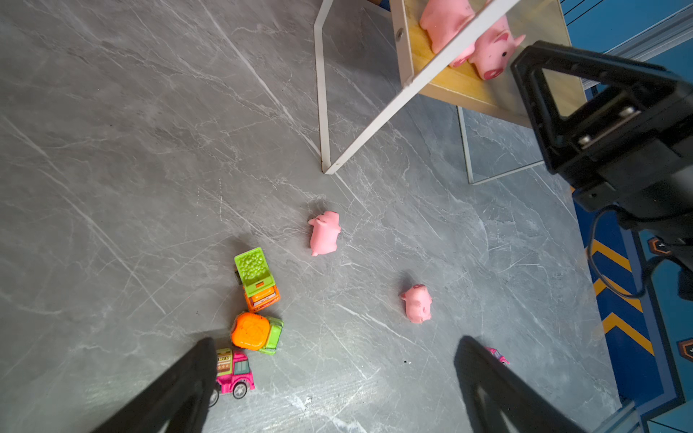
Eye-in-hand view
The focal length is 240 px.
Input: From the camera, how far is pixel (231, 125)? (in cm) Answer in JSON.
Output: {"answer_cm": 26.4}
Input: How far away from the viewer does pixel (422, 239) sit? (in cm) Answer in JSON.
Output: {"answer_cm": 35.5}
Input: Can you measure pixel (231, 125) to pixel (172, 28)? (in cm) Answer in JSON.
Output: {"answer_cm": 11.0}
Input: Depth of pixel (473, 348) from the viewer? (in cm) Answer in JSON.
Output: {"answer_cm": 8.6}
